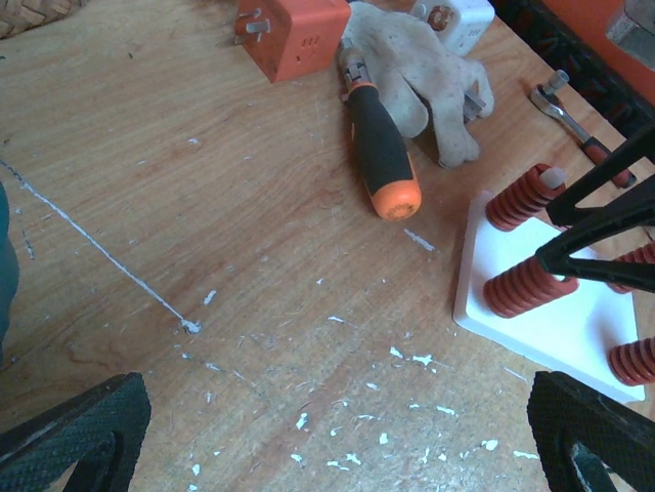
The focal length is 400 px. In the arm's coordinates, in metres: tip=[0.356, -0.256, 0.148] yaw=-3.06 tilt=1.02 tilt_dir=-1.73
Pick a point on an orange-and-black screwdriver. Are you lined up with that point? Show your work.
Orange-and-black screwdriver: pixel (385, 163)
Going straight down, the gripper lands at: (248, 439)
Error right in the image ≈ 0.069 m
Error up in the image ≈ 0.171 m
Image right, in the arm's axes = (cos(yaw), sin(yaw)) = (cos(-3.06), sin(-3.06)) = (-0.997, -0.082)
Image up, in the arm's axes = (-sin(yaw), cos(yaw)) = (0.082, -0.997)
Move = error right · image right + error up · image up = 0.069 · (-0.997, -0.082) + 0.171 · (0.082, -0.997) = (-0.055, -0.176) m
Goal = tip + move = (0.356, -0.256) + (-0.055, -0.176) = (0.301, -0.432) m
Length of the move = √((-0.055)² + (-0.176)²) = 0.184 m
Lined up (within 0.02 m)? 0.184 ≥ 0.02, so no
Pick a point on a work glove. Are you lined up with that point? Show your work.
Work glove: pixel (410, 66)
Going straight down, the gripper lands at: (248, 439)
Error right in the image ≈ 0.097 m
Error up in the image ≈ 0.284 m
Image right, in the arm's axes = (cos(yaw), sin(yaw)) = (cos(-3.06), sin(-3.06)) = (-0.997, -0.082)
Image up, in the arm's axes = (-sin(yaw), cos(yaw)) = (0.082, -0.997)
Move = error right · image right + error up · image up = 0.097 · (-0.997, -0.082) + 0.284 · (0.082, -0.997) = (-0.073, -0.291) m
Goal = tip + move = (0.356, -0.256) + (-0.073, -0.291) = (0.283, -0.547) m
Length of the move = √((-0.073)² + (-0.291)²) = 0.300 m
Lined up (within 0.02 m)? 0.300 ≥ 0.02, so no
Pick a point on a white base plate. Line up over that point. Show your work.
White base plate: pixel (567, 335)
Going straight down, the gripper lands at: (248, 439)
Error right in the image ≈ 0.224 m
Error up in the image ≈ 0.074 m
Image right, in the arm's axes = (cos(yaw), sin(yaw)) = (cos(-3.06), sin(-3.06)) = (-0.997, -0.082)
Image up, in the arm's axes = (-sin(yaw), cos(yaw)) = (0.082, -0.997)
Move = error right · image right + error up · image up = 0.224 · (-0.997, -0.082) + 0.074 · (0.082, -0.997) = (-0.217, -0.092) m
Goal = tip + move = (0.356, -0.256) + (-0.217, -0.092) = (0.139, -0.348) m
Length of the move = √((-0.217)² + (-0.092)²) = 0.236 m
Already lined up (within 0.02 m)? 0.236 ≥ 0.02, so no
